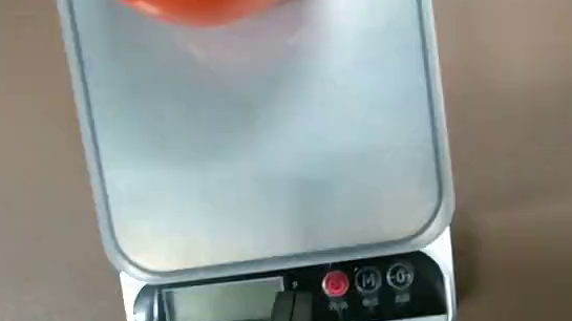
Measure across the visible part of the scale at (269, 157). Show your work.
Actual size ≈ 14.3 cm
Edge pixels: (86, 153), (446, 134)
Size in the image = √((446 − 86)² + (153 − 134)²) = 361 px
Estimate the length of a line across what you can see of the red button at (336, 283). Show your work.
Actual size ≈ 1.2 cm
Edge pixels: (322, 283), (348, 283)
Size in the image = 348 − 322 = 26 px
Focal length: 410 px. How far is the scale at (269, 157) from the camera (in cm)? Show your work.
Distance from the camera = focal length × actual size / size in the image = 410 × 14.3 / 361 = 16.2 cm
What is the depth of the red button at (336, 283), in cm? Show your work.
Distance from the camera = focal length × actual size / size in the image = 410 × 1.2 / 26 = 18.9 cm
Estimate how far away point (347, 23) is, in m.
0.160
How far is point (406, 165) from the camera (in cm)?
16.3
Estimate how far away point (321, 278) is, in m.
0.182
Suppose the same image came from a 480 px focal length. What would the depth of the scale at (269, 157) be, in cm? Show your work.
Distance from the camera = focal length × actual size / size in the image = 480 × 14.3 / 361 = 19.0 cm
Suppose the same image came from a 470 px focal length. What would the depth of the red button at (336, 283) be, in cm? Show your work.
Distance from the camera = focal length × actual size / size in the image = 470 × 1.2 / 26 = 21.7 cm
